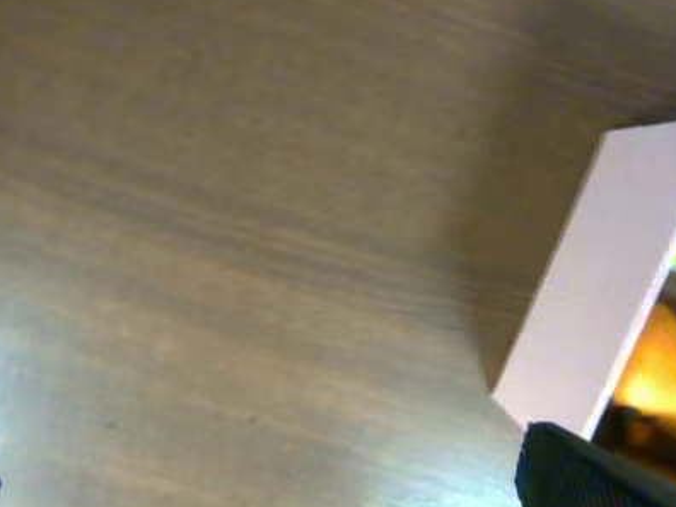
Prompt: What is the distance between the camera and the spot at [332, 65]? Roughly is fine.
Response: Estimated at 35 centimetres.

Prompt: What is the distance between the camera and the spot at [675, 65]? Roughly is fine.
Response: Estimated at 37 centimetres.

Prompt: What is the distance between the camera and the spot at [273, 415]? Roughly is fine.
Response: Estimated at 38 centimetres.

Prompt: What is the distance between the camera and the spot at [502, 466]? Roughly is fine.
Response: Estimated at 39 centimetres.

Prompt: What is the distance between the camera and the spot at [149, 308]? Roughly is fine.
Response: Estimated at 36 centimetres.

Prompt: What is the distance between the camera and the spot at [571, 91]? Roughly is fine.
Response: Estimated at 36 centimetres.

